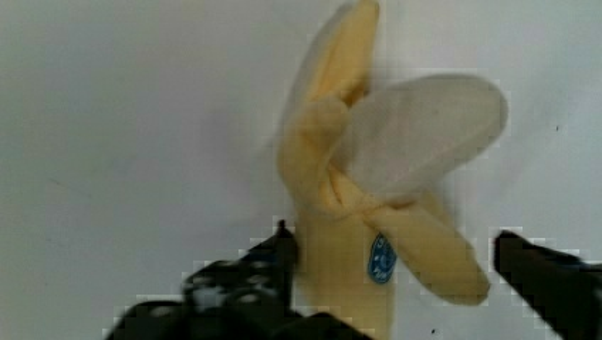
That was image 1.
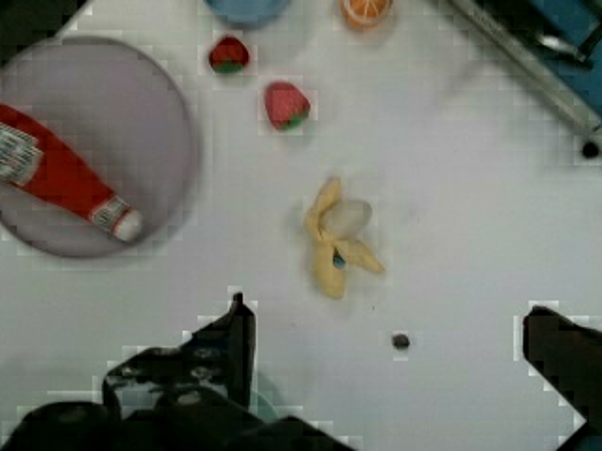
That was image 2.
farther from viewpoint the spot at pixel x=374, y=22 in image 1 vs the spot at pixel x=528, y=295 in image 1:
the spot at pixel x=374, y=22 in image 1
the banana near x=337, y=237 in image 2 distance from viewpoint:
0.58 meters
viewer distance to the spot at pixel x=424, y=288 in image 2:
0.63 meters
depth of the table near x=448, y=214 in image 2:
0.63 meters
